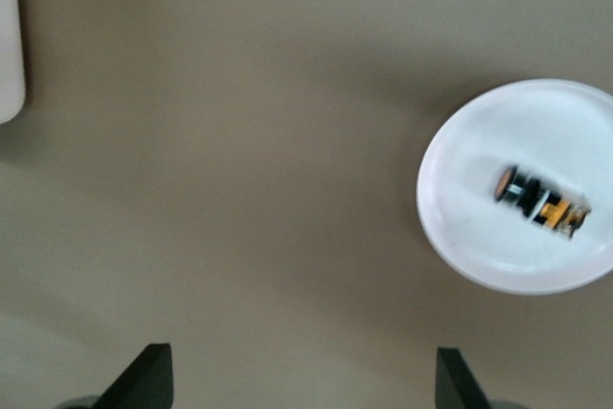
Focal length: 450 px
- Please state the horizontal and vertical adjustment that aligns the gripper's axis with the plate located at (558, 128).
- Right by 184 mm, up by 88 mm
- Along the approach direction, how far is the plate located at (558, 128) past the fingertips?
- 194 mm
